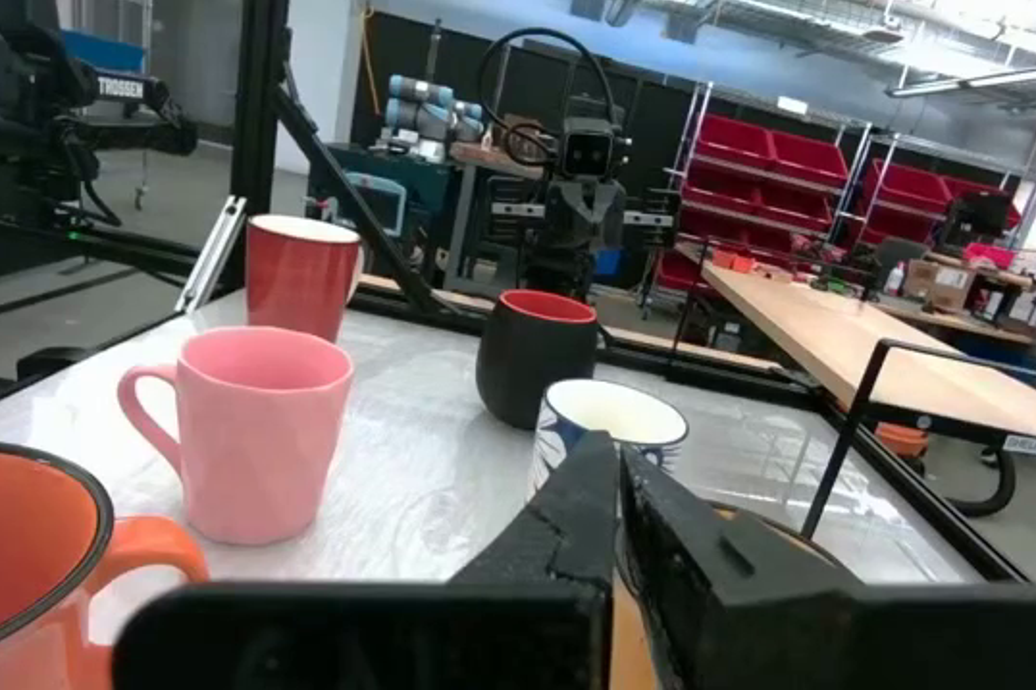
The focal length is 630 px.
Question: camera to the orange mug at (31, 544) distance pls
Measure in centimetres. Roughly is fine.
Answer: 21

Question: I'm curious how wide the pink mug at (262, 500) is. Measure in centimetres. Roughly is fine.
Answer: 12

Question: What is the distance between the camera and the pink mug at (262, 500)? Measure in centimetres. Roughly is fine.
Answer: 33

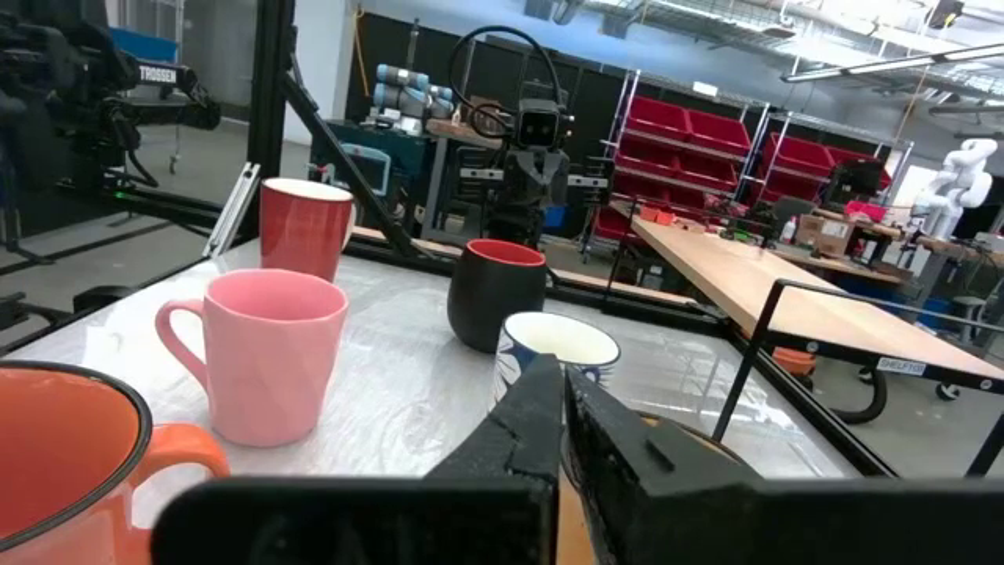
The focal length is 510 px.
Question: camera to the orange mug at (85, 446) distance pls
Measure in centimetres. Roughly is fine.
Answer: 21

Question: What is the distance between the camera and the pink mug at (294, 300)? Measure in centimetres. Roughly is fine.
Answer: 38

